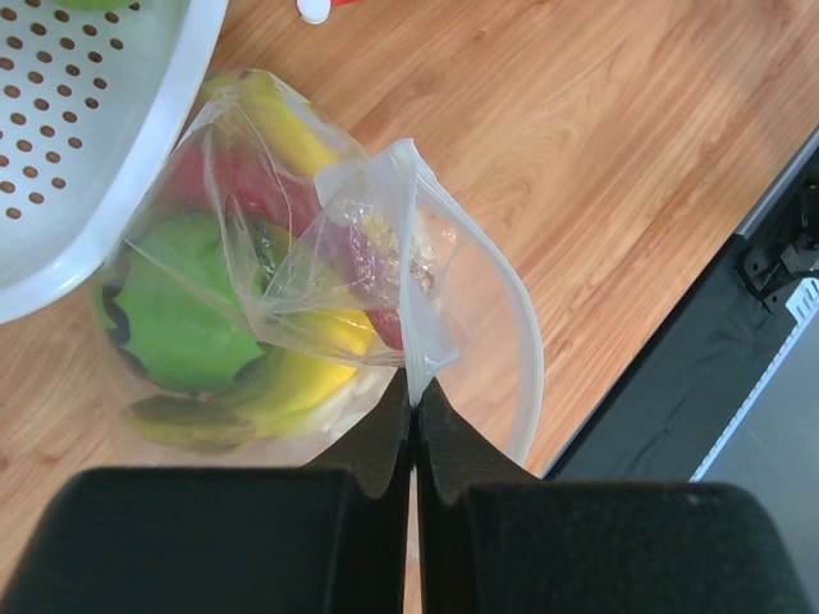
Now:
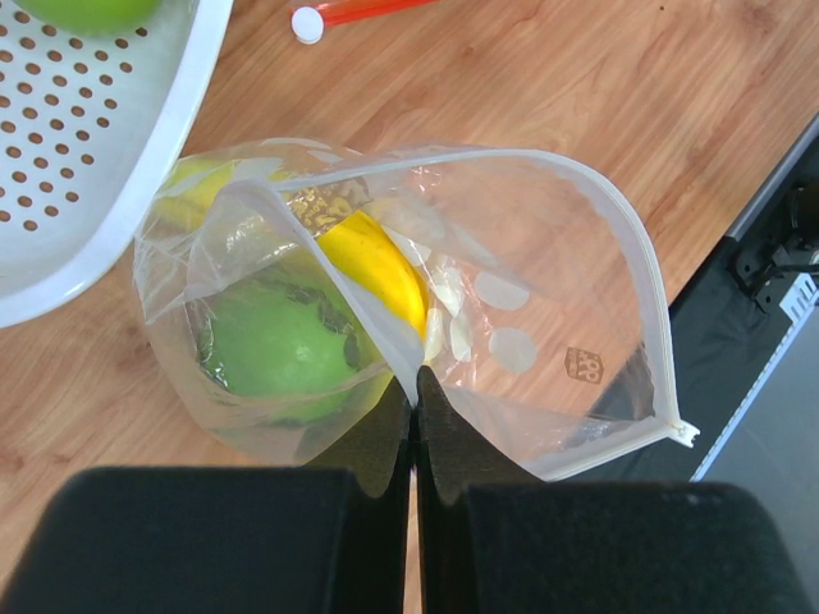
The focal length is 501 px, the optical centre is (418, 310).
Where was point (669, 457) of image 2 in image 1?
[670, 457]
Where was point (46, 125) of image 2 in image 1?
[30, 105]
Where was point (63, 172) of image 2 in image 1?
[48, 155]
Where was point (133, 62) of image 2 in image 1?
[125, 38]
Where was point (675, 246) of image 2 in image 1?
[683, 243]
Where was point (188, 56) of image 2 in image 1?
[187, 35]
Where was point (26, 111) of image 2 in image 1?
[7, 89]
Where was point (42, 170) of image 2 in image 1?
[26, 154]
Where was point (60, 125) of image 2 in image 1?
[45, 105]
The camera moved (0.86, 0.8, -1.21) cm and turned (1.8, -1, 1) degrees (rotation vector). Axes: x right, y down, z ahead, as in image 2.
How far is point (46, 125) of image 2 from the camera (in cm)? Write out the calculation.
Same point in image 1: (30, 105)
Lens distortion: small
With the camera's turn undone = (30, 105) rotated by (-1.8, 1, -1) degrees = (45, 132)
Shift in y = 132 - 125 = 7 px, too small to triangulate
Depth by eye ≈ 25.2 cm
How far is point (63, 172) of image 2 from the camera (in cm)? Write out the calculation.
Same point in image 1: (48, 155)
Lens distortion: small
With the camera's turn undone = (48, 155) rotated by (-1.8, 1, -1) degrees = (62, 180)
Shift in y = 180 - 172 = 8 px, too small to triangulate
Depth by eye ≈ 25.8 cm
